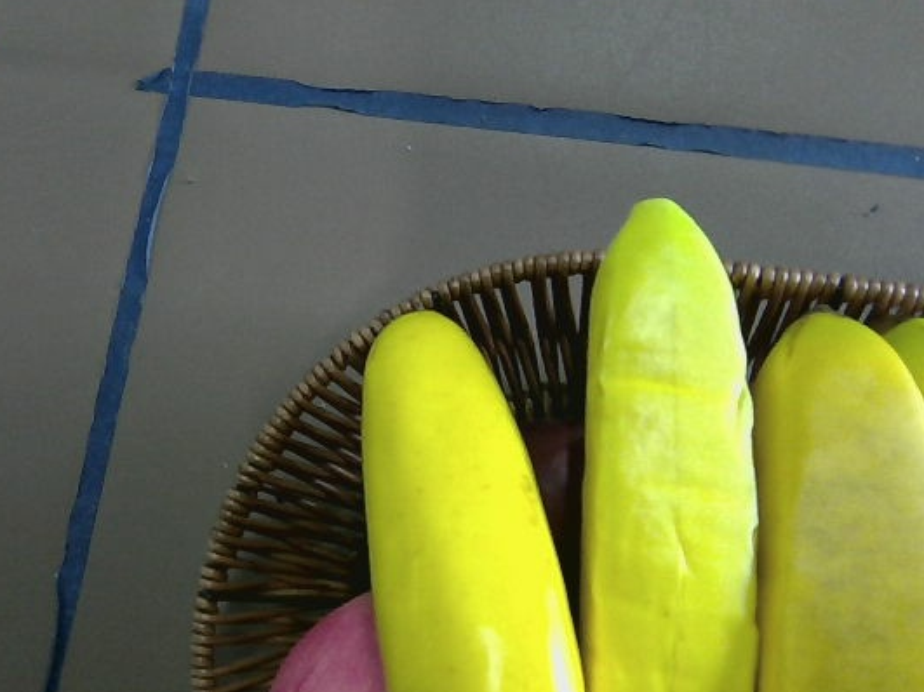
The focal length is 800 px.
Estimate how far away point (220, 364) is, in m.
0.29
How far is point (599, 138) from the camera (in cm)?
27.3
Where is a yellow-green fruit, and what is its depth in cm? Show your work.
Position in the image: (479, 647)
Edges: (372, 591), (556, 562)
Size in pixels = sqrt((556 - 372)**2 + (591 - 562)**2) = 186 px
Real size ~ 4.0 cm
Distance from the camera = focal length * real size / size in pixels = 800 * 4.0 / 186 = 17.2 cm
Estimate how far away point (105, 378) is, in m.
0.30
